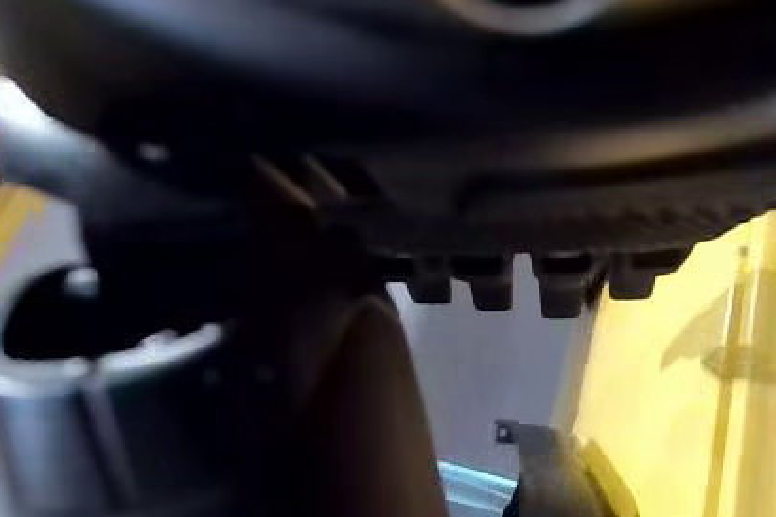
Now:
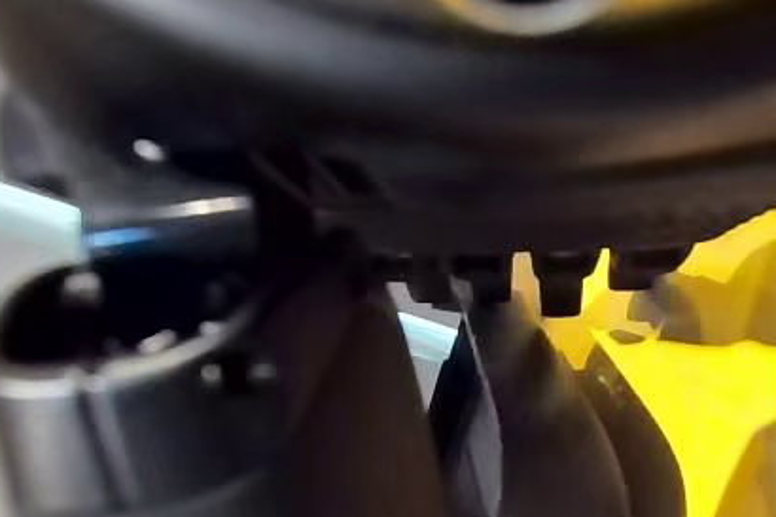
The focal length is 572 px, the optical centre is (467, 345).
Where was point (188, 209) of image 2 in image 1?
moved
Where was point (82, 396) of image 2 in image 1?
on the gripper
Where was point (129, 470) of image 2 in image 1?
on the gripper
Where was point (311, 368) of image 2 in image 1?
on the gripper
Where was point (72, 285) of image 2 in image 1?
on the gripper
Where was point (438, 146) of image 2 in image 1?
on the gripper
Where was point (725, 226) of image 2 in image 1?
on the gripper
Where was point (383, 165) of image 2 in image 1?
on the gripper
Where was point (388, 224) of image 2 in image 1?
on the gripper
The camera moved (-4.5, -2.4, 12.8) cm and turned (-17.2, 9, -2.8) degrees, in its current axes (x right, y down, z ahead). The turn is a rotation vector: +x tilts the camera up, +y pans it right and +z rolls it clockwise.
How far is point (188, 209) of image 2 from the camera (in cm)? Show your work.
In image 1: it moved, so can't triangulate
Depth by eye ~ 5.9 cm
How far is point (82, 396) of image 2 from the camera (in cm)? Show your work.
In image 1: it moves with the camera, so can't triangulate
Depth by eye ~ 4.2 cm
